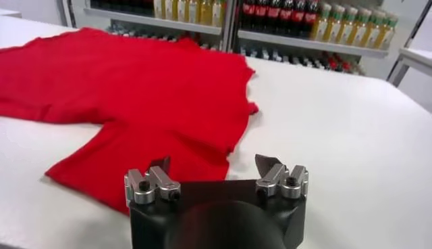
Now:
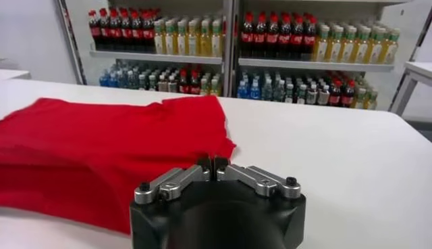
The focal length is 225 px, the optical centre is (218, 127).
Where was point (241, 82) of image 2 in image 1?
hidden
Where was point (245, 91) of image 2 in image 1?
hidden
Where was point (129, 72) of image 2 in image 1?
[125, 35]
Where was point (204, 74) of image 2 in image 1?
[201, 44]
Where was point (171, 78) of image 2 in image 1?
hidden
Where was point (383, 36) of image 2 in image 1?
[381, 21]
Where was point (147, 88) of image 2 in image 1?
hidden
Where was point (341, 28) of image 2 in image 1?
[343, 9]
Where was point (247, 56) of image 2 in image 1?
[247, 29]
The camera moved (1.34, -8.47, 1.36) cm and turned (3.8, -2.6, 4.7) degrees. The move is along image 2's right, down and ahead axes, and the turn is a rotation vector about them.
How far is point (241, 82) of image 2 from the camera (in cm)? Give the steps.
Match in image 1: hidden, so can't triangulate
Estimated depth: about 144.3 cm
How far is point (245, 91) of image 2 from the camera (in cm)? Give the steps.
Match in image 1: hidden, so can't triangulate
Estimated depth: about 144.4 cm
